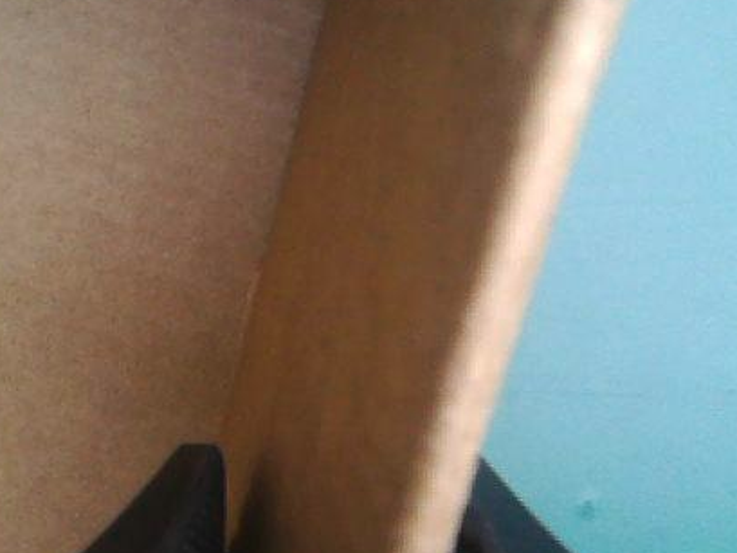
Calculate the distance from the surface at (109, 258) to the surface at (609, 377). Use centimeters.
10.0
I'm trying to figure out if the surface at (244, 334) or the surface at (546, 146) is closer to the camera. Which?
surface at (546, 146)
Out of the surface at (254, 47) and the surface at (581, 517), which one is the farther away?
surface at (581, 517)
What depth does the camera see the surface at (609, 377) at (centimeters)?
18.0
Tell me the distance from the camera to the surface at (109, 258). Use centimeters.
15.8
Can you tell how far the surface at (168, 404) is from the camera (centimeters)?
16.5
